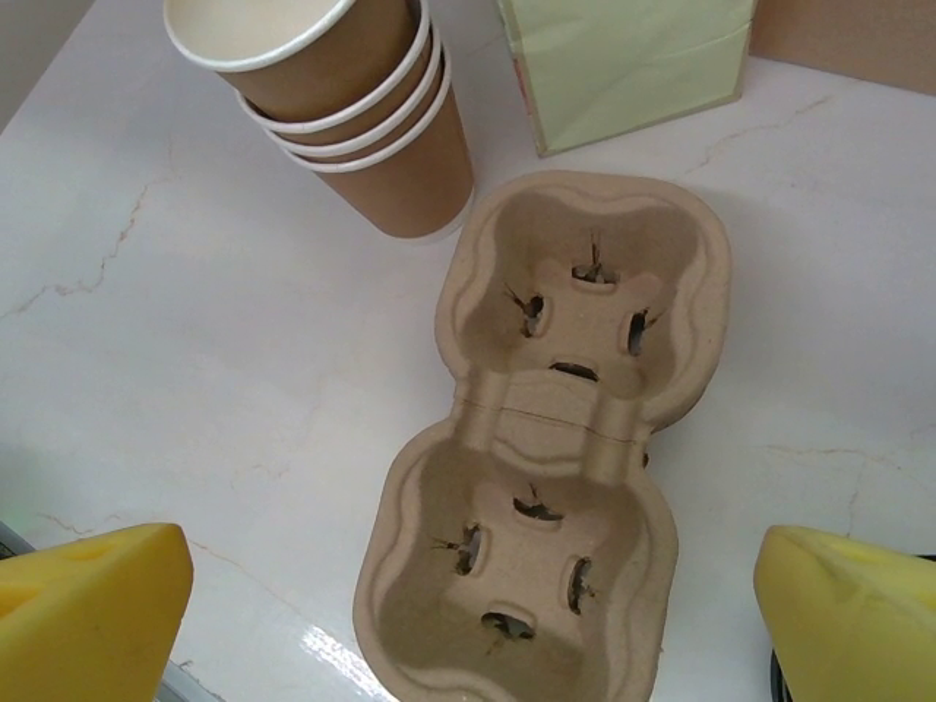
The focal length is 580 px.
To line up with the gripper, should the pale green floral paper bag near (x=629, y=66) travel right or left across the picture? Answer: Left.
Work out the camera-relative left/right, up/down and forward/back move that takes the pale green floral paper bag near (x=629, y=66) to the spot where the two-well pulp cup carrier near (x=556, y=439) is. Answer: 2 in to the left, 6 in down, 2 in back.
